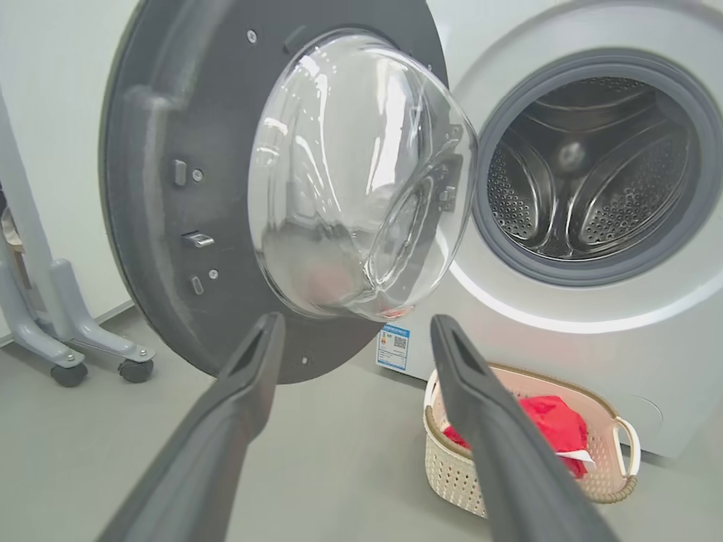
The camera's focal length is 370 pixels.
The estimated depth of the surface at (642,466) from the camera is 59.6 centimetres.
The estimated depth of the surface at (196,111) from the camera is 24.0 centimetres.
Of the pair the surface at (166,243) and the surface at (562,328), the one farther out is the surface at (562,328).
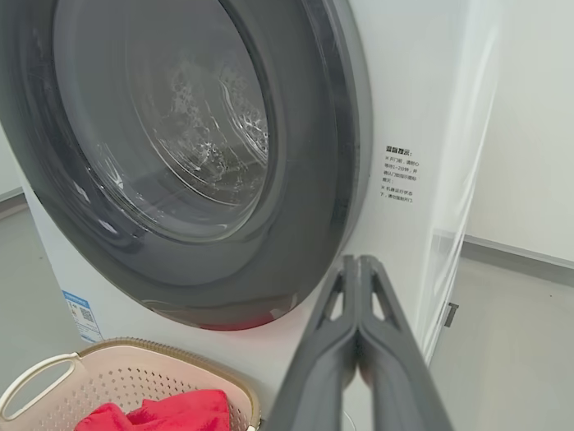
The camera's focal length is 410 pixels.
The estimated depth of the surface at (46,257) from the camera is 110.3 centimetres.
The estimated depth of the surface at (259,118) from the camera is 39.9 centimetres.
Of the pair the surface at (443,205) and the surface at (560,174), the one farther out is the surface at (560,174).
